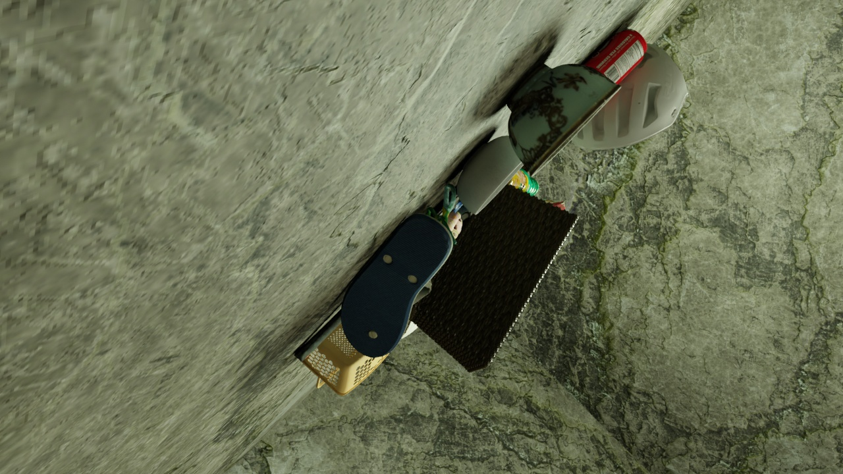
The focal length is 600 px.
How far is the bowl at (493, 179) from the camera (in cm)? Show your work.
Endpoints: (512, 145), (459, 199)
Actual size ≈ 11.7 cm
Apparent size = √((512 − 459)² + (199 − 145)²) = 76 px
Distance = focal length × actual size ÷ apparent size = 600 × 11.7 ÷ 76 = 92.4 cm
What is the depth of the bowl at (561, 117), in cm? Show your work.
Endpoints: (609, 79), (523, 168)
Actual size ≈ 16.2 cm
Apparent size = √((609 − 523)² + (168 − 79)²) = 124 px
Distance = focal length × actual size ÷ apparent size = 600 × 16.2 ÷ 124 = 78.4 cm
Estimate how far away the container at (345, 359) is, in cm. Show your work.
Endpoints: (302, 362), (387, 356)
Actual size ≈ 17.6 cm
Apparent size = √((387 − 302)² + (362 − 356)²) = 85 px
Distance = focal length × actual size ÷ apparent size = 600 × 17.6 ÷ 85 = 124.2 cm
